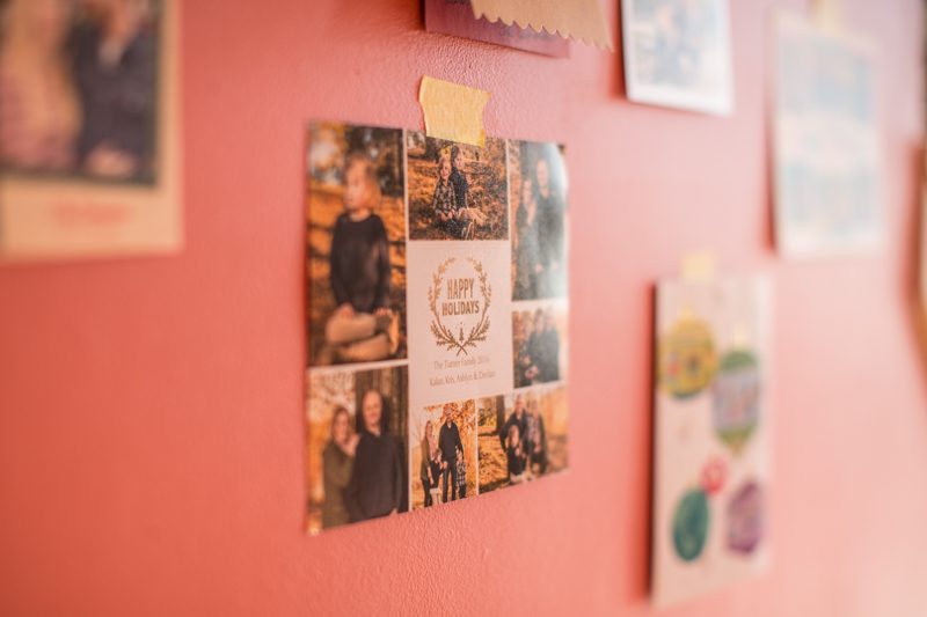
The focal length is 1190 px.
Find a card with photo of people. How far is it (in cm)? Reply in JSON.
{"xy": [430, 320], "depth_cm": 42.8}
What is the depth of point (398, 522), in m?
0.427
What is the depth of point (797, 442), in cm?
59.7
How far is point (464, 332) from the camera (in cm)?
43.8
